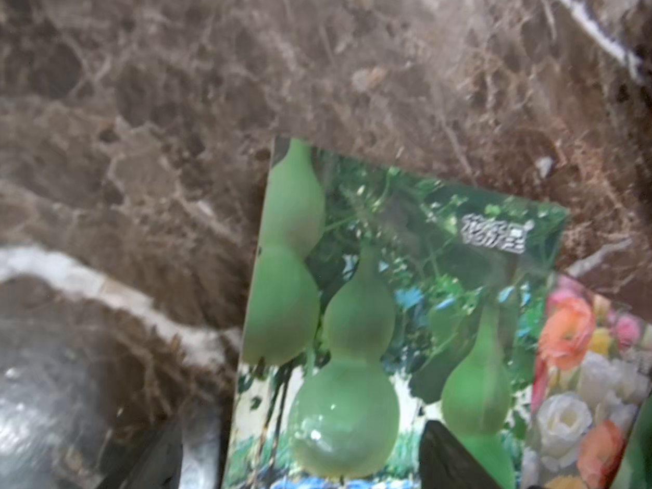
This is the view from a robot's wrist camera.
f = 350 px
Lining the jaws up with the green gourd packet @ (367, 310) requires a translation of 2.4 centimetres to the right and 1.7 centimetres up.
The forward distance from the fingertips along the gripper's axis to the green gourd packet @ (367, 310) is 3.2 centimetres.
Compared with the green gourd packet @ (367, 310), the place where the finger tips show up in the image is lower.
